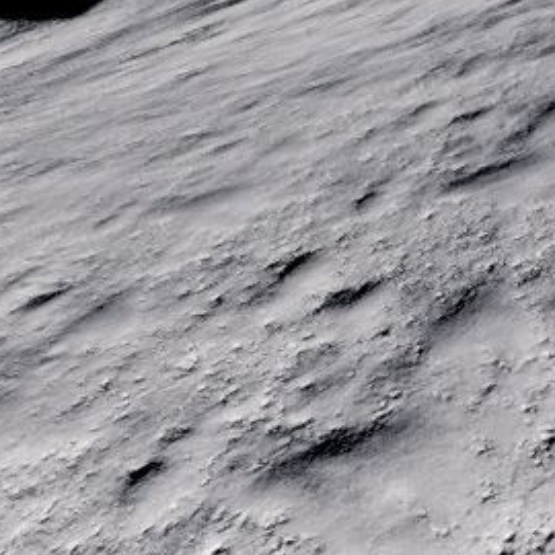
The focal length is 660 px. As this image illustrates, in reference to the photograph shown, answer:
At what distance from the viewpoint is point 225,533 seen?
412 centimetres

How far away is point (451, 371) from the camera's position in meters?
4.66

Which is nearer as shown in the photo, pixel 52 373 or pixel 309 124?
pixel 52 373

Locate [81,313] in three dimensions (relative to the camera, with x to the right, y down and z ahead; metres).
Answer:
(-2.04, 0.43, 7.76)

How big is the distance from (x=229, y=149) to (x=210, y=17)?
14356 millimetres

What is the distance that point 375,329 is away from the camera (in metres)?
5.48

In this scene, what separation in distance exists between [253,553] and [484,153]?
5589 millimetres

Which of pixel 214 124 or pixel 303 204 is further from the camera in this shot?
pixel 214 124

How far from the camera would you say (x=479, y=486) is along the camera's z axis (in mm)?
3662

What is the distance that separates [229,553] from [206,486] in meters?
0.67

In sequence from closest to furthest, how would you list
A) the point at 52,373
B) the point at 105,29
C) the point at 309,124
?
1. the point at 52,373
2. the point at 309,124
3. the point at 105,29

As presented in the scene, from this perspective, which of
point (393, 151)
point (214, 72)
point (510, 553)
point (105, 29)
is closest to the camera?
point (510, 553)

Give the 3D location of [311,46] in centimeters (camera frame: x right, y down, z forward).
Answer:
(91, -520, 1570)

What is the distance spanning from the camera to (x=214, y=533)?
13.6 ft

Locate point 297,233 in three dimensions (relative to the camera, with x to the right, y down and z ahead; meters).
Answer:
(0.27, -0.48, 7.61)

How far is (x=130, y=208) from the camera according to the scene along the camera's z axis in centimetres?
1023

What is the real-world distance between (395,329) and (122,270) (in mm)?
4118

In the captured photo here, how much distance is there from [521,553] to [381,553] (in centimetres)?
79

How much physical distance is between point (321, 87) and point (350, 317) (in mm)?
7634

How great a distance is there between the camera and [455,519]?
353cm

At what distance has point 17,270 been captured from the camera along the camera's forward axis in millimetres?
9614

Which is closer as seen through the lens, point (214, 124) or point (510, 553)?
point (510, 553)

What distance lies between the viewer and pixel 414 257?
6.22 metres
